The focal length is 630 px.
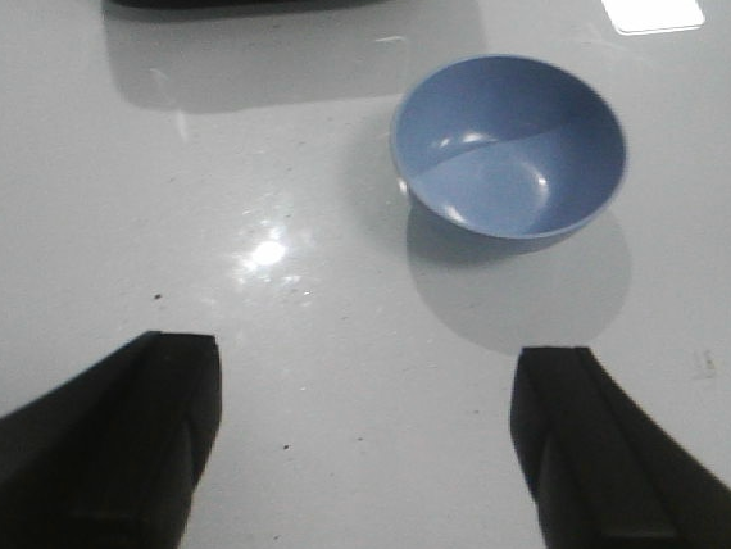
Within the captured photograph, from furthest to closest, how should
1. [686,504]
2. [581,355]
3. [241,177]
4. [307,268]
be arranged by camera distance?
1. [241,177]
2. [307,268]
3. [581,355]
4. [686,504]

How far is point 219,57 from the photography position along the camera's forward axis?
466 mm

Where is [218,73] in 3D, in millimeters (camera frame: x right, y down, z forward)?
(-108, -147, 457)

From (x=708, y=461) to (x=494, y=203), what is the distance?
0.604ft

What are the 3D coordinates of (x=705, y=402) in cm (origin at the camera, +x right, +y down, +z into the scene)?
(18.2, 6.8, 34.1)

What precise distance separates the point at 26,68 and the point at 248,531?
1.197ft

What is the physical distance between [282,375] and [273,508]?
0.067 metres

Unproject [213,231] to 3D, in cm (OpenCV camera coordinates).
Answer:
(-9.5, -2.7, 39.3)

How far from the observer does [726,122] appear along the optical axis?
432 millimetres

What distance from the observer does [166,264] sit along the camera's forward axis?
1.253 ft

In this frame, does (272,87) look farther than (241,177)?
Yes

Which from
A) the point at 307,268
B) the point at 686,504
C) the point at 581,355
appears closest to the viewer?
the point at 686,504

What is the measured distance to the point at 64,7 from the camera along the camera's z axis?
492 mm

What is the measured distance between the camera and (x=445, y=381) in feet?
1.139

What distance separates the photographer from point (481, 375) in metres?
0.349

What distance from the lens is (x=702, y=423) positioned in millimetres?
335

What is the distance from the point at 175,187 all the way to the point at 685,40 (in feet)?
1.291

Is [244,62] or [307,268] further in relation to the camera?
[244,62]

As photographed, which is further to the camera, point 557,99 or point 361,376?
point 557,99

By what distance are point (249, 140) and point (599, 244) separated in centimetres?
23.9

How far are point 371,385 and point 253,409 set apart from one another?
0.064 m

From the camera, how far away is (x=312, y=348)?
357 millimetres

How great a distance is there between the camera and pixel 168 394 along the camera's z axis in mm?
96
